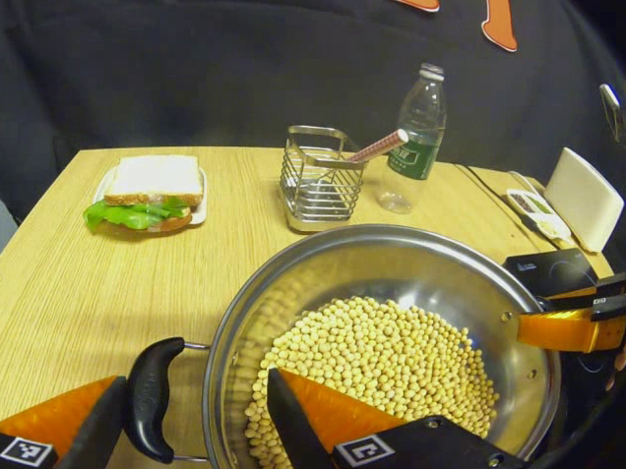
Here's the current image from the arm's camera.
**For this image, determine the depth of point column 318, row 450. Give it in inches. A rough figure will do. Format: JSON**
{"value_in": 3}

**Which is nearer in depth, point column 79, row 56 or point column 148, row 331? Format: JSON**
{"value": "point column 148, row 331"}

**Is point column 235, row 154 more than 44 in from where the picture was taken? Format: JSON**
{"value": false}

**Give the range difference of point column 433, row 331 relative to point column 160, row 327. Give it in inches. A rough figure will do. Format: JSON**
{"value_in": 2}

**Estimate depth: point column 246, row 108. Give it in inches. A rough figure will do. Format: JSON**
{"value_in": 21}

